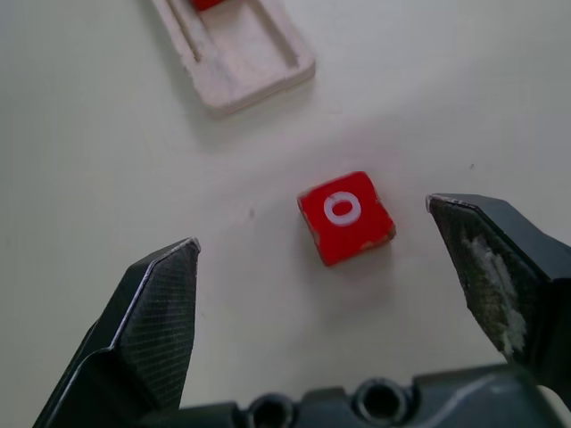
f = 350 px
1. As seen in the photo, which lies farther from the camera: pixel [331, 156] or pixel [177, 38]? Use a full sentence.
Of pixel [331, 156] and pixel [177, 38], the camera is farther from pixel [177, 38].
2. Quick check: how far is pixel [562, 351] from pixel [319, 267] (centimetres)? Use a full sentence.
The distance of pixel [562, 351] from pixel [319, 267] is about 8.4 centimetres.
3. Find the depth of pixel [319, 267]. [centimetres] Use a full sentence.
Pixel [319, 267] lies at roughly 13.7 centimetres from the camera.
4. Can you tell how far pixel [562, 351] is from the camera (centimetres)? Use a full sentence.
The estimated depth of pixel [562, 351] from the camera is 6.0 centimetres.
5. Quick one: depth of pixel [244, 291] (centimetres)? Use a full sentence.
The range from the camera to pixel [244, 291] is 13.6 centimetres.
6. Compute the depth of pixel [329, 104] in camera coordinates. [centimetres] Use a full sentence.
In camera coordinates, pixel [329, 104] has a depth of 16.7 centimetres.
